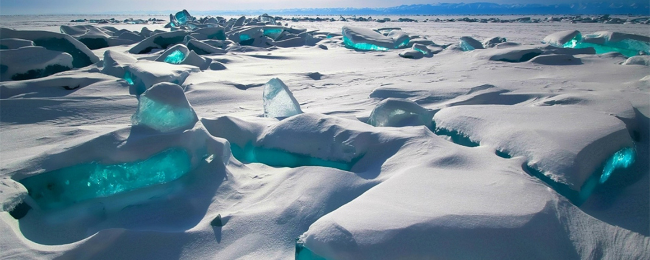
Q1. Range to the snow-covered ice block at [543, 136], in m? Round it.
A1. 2.23 m

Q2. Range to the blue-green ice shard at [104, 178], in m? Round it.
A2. 2.14 m

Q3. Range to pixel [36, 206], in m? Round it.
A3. 2.01 m

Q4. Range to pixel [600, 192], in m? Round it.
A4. 2.13 m

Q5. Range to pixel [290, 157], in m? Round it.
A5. 2.48 m

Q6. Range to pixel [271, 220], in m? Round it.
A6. 1.91 m

